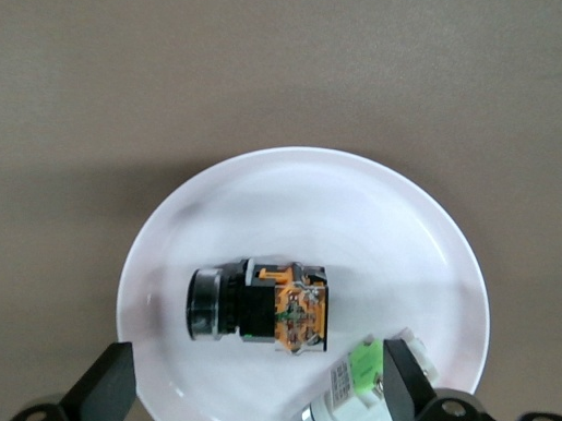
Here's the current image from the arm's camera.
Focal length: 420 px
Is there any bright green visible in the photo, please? Yes, there is.
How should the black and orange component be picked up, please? Grip it gently around its sturdy black body, avoiding pressure on the clear and orange end.
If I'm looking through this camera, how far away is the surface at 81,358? Approximately 244 mm.
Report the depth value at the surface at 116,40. Approximately 205 mm.
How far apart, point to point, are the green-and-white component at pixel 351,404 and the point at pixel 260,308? Approximately 62 mm.
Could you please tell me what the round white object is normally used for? It is a plate, normally used for serving or holding food.
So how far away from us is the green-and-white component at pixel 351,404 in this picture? Approximately 197 mm.
